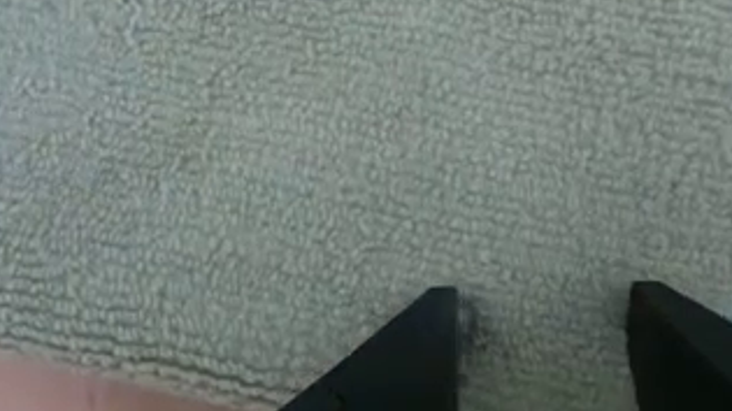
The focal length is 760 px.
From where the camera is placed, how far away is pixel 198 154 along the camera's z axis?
0.12m

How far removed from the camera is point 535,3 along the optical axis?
0.12 m

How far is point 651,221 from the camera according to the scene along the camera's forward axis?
0.356 feet

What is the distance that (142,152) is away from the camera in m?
0.12

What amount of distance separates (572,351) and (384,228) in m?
0.03

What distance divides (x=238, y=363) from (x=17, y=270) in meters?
0.04

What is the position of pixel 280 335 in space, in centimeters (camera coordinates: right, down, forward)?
(-1.2, 1.9, 11.6)

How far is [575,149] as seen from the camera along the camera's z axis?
0.368 ft

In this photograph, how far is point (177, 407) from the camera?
120 mm

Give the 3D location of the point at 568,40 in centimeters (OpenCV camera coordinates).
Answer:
(3.2, -2.6, 11.5)

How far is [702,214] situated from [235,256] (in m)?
0.07

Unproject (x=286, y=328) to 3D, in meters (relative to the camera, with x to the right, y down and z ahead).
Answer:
(-0.011, 0.018, 0.116)

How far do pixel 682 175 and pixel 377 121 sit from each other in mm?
47

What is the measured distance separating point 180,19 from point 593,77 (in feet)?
0.22

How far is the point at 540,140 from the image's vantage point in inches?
4.47

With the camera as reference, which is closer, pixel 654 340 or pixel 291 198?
pixel 654 340

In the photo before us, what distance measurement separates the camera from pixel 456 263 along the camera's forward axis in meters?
0.11

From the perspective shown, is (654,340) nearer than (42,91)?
Yes

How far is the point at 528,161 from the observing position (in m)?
0.11

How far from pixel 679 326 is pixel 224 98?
77 millimetres

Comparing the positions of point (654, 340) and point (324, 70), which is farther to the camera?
point (324, 70)
